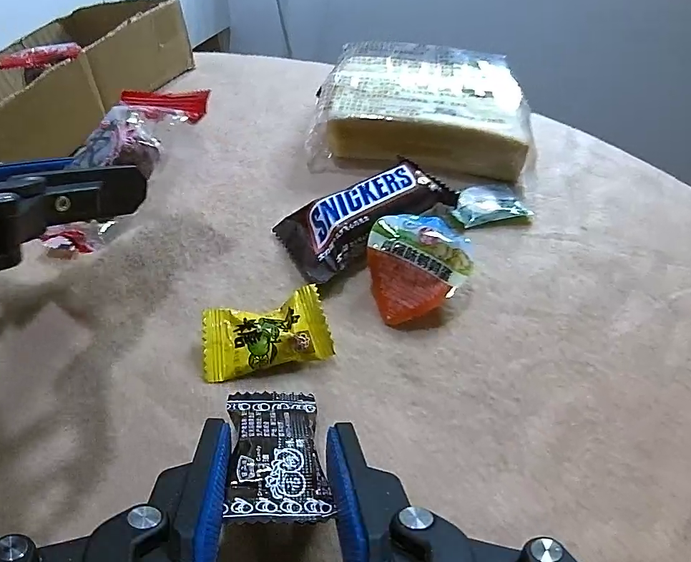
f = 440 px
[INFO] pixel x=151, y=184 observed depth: 219 millimeters
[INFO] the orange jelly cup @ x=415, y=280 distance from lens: 165 millimeters
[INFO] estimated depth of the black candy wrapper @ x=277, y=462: 104 millimeters
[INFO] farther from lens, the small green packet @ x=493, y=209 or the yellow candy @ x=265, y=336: the small green packet
